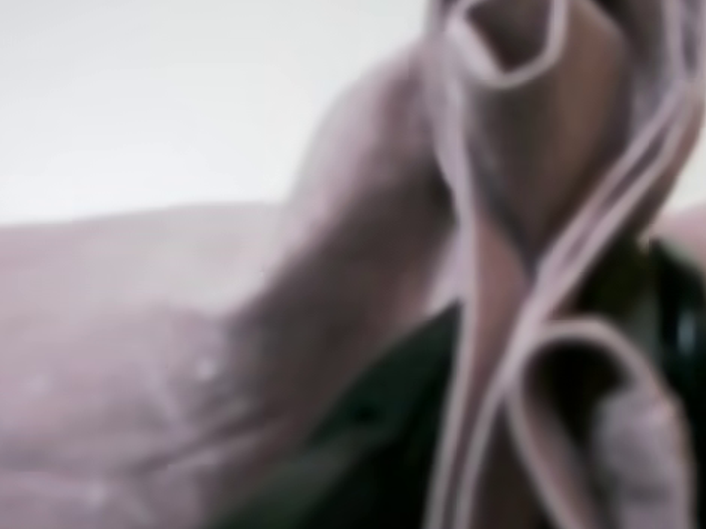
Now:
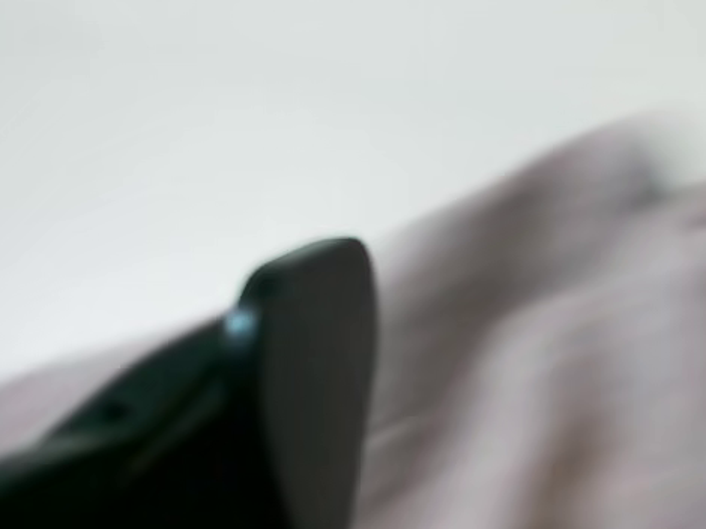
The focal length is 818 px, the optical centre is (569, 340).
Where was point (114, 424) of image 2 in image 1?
on the gripper
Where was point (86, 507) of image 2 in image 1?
on the gripper
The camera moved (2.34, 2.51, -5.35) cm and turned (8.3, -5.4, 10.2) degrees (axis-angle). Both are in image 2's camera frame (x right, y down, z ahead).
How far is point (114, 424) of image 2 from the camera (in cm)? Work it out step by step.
Match in image 1: it moves with the camera, so can't triangulate
Depth by eye ≈ 7.2 cm
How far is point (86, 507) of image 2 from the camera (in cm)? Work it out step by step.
Match in image 1: it moves with the camera, so can't triangulate
Depth by eye ≈ 6.4 cm
